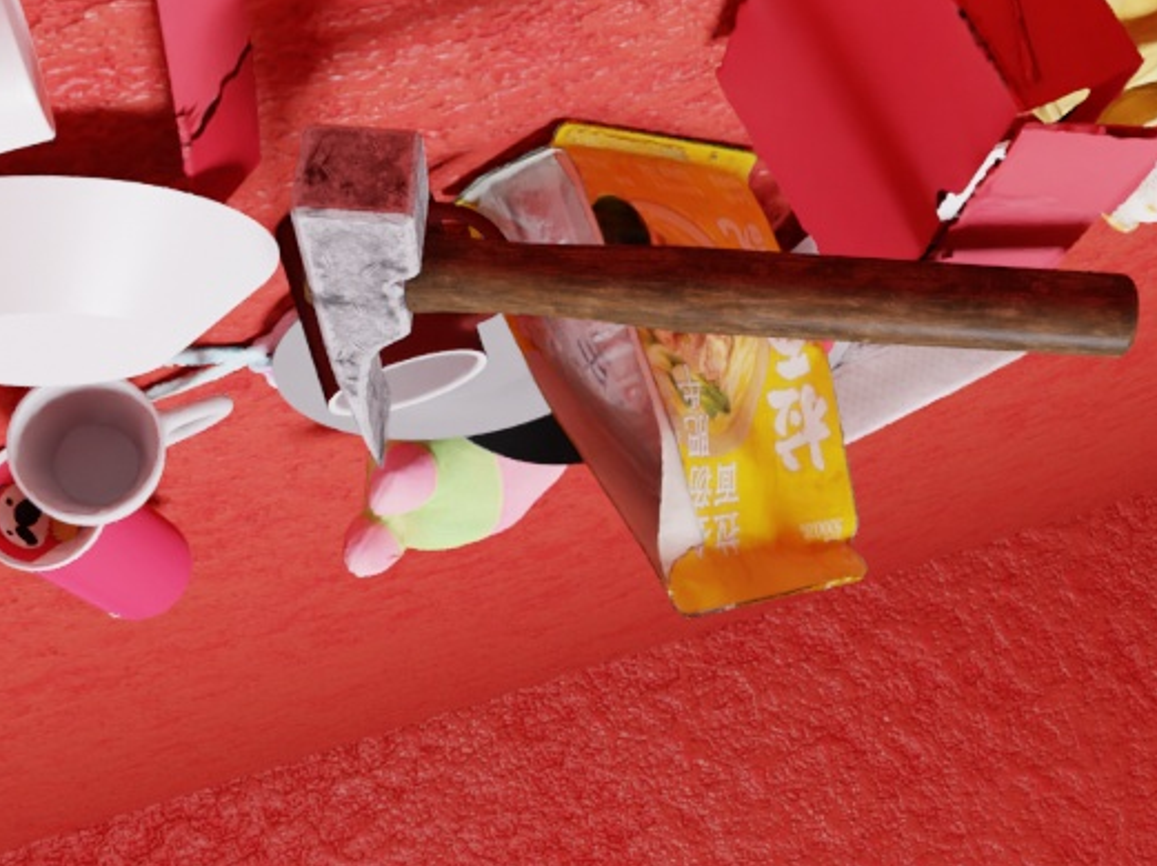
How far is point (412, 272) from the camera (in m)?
0.75
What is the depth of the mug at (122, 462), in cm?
100.6
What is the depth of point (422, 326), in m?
0.86
